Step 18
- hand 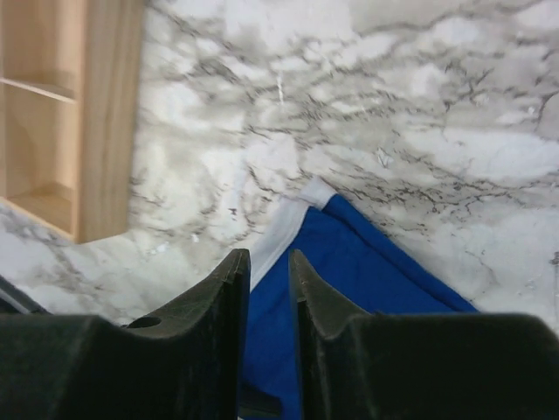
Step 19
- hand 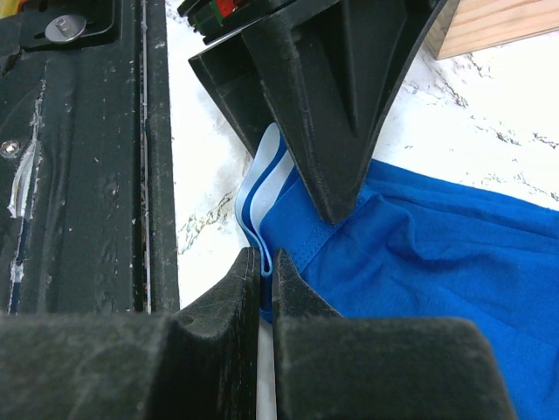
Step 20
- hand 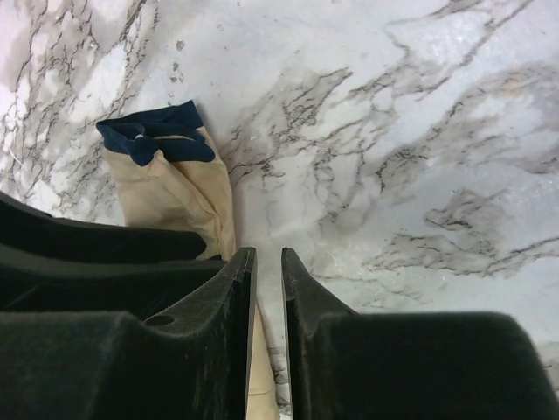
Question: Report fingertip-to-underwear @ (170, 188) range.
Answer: 7.2 centimeters

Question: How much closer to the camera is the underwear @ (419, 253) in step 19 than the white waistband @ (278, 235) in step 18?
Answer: 9.1 centimeters

